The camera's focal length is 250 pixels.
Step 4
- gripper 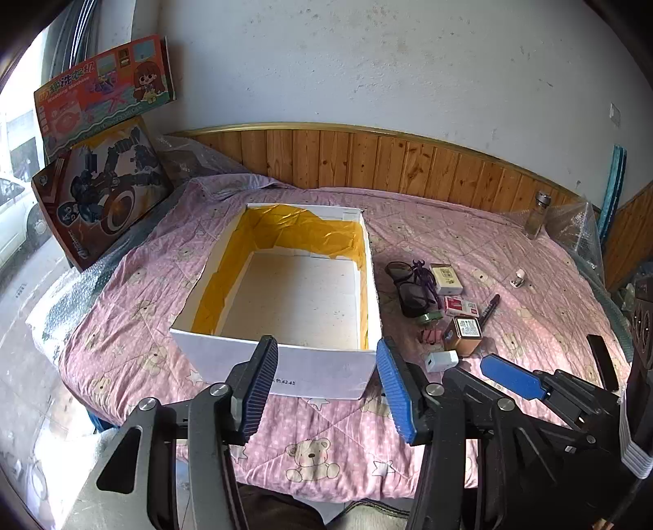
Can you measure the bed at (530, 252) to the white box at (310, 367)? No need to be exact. 799 mm
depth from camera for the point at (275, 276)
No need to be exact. 476 mm
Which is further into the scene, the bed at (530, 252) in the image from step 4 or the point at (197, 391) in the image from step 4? the bed at (530, 252) in the image from step 4
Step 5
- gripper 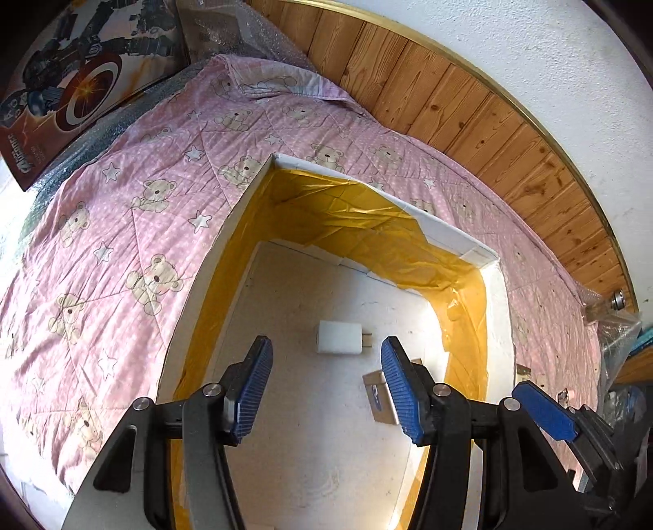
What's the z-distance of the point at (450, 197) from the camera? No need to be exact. 417 mm
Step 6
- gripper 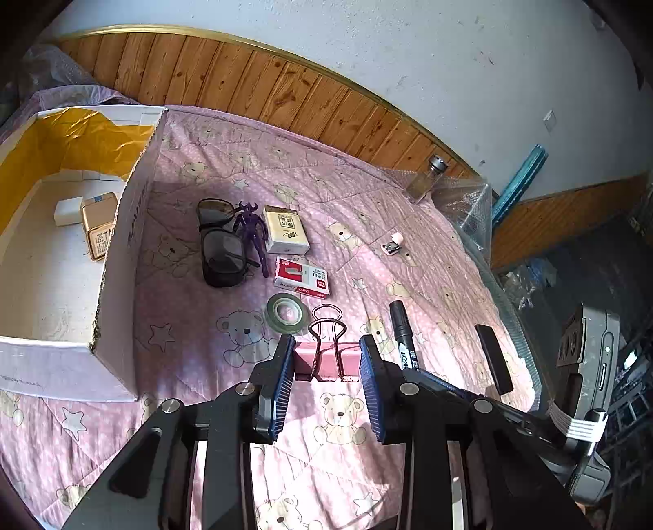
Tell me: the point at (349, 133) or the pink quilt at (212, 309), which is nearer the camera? the pink quilt at (212, 309)
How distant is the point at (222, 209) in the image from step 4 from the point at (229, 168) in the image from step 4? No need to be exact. 204 mm
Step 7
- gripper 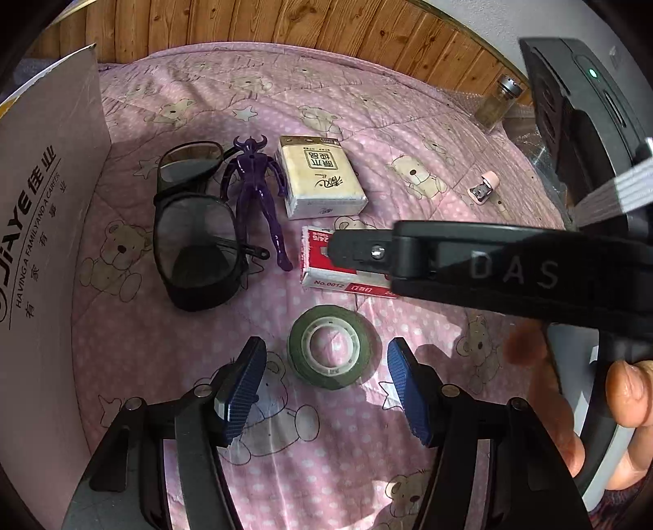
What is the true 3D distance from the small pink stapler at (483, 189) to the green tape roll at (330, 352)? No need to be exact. 284 mm
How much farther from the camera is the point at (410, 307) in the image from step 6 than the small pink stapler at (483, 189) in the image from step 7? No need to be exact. 125 mm
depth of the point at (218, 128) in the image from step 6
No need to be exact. 476 mm
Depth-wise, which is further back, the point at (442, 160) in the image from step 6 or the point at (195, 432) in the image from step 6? the point at (442, 160) in the image from step 6
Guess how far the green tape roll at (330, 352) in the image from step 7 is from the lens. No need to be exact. 140 mm
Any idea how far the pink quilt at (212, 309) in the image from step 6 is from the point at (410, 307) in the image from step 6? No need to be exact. 296 mm
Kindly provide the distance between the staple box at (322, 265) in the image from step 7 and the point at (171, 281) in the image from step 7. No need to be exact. 85 mm
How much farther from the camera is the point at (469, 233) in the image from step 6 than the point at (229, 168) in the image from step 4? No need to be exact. 179 mm
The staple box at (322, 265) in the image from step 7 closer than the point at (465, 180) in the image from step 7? yes
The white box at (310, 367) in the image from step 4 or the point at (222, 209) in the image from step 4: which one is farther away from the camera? the point at (222, 209) in the image from step 4
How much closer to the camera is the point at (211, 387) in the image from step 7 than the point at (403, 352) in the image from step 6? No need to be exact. 110 mm
